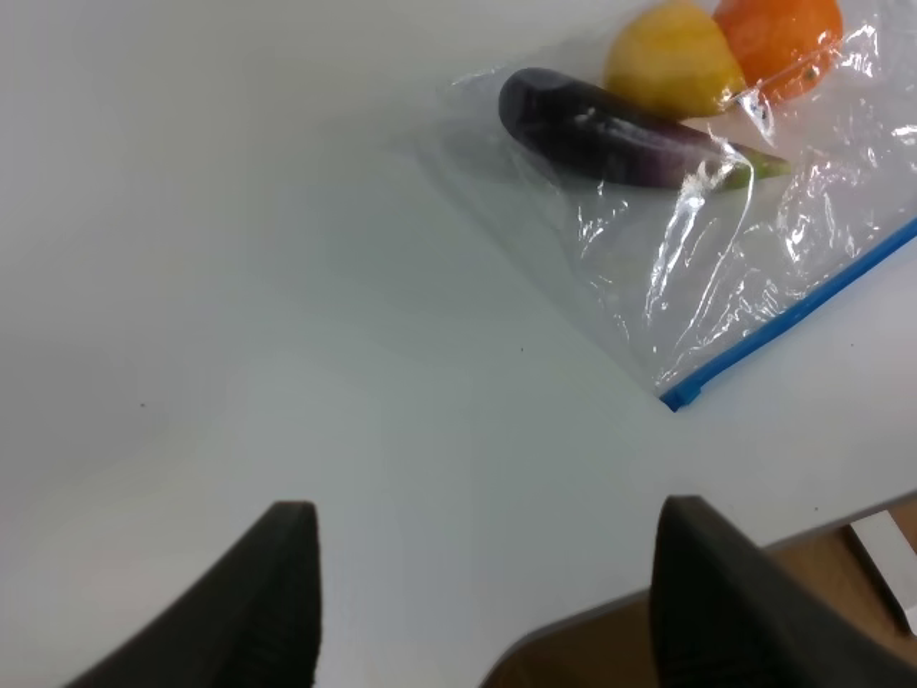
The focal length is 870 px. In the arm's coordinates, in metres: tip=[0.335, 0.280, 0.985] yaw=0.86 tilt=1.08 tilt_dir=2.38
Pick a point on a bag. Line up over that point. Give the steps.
Bag: at (717, 274)
Spot straight below the gripper: below the picture
Gap right in the picture ≈ 0.160 m
Gap up in the picture ≈ 0.283 m
Picture right, in the arm's axes = (cos(yaw), sin(yaw)) = (cos(0.86), sin(0.86)) = (0.652, 0.758)
Picture up, in the arm's axes = (-sin(yaw), cos(yaw)) = (-0.758, 0.652)
Move = gap right · picture right + gap up · picture up = 0.160 · (0.652, 0.758) + 0.283 · (-0.758, 0.652) = (-0.110, 0.306) m
Target = tip + move = (0.335, 0.280) + (-0.110, 0.306) = (0.225, 0.586) m
Distance to move = √((-0.110)² + 0.306²) = 0.325 m
Lined up before moving (within 0.02 m)? 0.325 ≥ 0.02, so no
